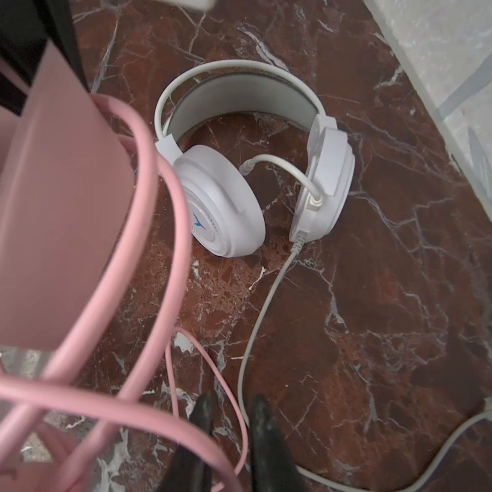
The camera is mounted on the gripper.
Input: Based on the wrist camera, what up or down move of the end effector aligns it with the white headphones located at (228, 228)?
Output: Offset is 0.005 m up.
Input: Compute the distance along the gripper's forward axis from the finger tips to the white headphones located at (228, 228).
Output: Around 0.132 m forward.
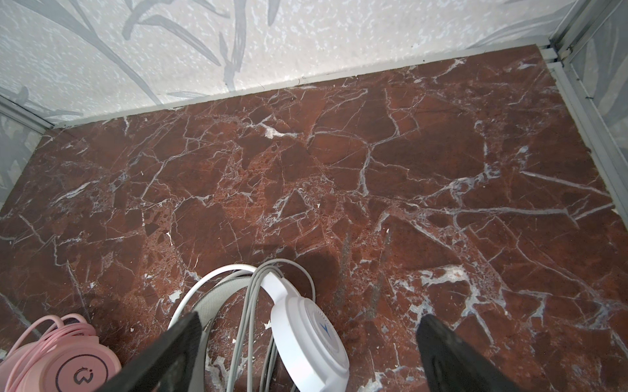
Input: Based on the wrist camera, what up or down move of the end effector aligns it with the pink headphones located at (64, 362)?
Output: Offset is 0.197 m down.
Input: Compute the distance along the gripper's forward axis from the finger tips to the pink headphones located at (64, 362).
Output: Around 0.094 m forward.
